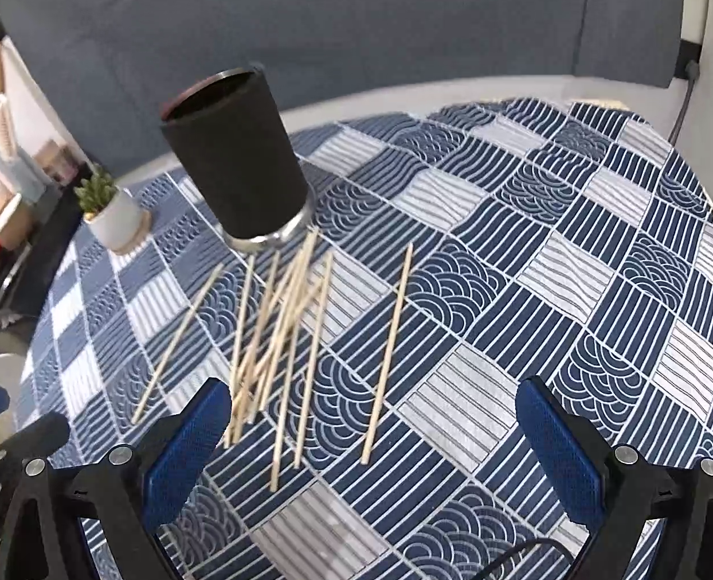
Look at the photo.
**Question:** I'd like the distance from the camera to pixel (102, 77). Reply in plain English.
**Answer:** The distance between the camera and pixel (102, 77) comes out to 39.0 cm.

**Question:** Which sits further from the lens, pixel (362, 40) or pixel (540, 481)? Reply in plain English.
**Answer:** Of pixel (540, 481) and pixel (362, 40), the one sitting further away is pixel (362, 40).

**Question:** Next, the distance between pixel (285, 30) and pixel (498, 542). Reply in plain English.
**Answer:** As the crow flies, pixel (285, 30) to pixel (498, 542) is 59.8 cm.

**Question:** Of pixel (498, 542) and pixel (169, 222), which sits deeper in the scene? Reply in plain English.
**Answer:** Of pixel (498, 542) and pixel (169, 222), the one farther from the camera is pixel (169, 222).

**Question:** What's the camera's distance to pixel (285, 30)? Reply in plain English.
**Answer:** The z-distance from the camera to pixel (285, 30) is 38.5 cm.

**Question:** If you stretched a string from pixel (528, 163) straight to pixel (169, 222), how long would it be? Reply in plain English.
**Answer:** A string stretched from pixel (528, 163) to pixel (169, 222) would measure 45.2 cm.

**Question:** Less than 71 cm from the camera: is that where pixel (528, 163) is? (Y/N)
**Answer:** Y.

